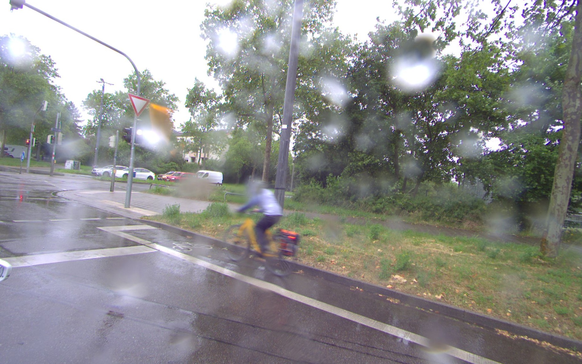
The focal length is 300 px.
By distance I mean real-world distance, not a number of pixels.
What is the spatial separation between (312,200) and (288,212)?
51.1ft

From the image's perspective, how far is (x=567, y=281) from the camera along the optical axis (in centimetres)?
555

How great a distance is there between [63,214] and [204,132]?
1700 inches

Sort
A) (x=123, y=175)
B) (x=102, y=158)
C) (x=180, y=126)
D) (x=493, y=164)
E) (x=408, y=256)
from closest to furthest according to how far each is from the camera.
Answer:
1. (x=408, y=256)
2. (x=493, y=164)
3. (x=123, y=175)
4. (x=180, y=126)
5. (x=102, y=158)

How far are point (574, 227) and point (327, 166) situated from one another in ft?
64.1

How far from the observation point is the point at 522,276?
561cm

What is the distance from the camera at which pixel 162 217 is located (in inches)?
361

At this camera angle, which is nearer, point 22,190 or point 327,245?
point 327,245

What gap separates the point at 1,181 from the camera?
48.6 feet

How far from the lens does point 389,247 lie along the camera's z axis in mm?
7181

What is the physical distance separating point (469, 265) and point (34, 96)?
49.9 metres

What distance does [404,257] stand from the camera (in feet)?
19.3

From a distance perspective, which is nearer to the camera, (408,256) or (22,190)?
(408,256)

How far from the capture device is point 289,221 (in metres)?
5.41

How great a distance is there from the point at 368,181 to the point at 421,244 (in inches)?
472

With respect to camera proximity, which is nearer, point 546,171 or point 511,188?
point 546,171

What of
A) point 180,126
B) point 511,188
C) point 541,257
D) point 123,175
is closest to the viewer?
point 541,257

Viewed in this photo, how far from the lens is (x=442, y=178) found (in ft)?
54.6

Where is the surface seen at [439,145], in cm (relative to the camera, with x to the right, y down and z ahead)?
(779, -228, 1584)

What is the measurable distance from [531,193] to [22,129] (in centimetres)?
6442

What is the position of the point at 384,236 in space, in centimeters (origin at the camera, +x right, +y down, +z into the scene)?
(252, 122, 821)

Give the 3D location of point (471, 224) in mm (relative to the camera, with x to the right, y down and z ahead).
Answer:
(7799, 1428, 13014)

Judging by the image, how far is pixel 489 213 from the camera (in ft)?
43.7
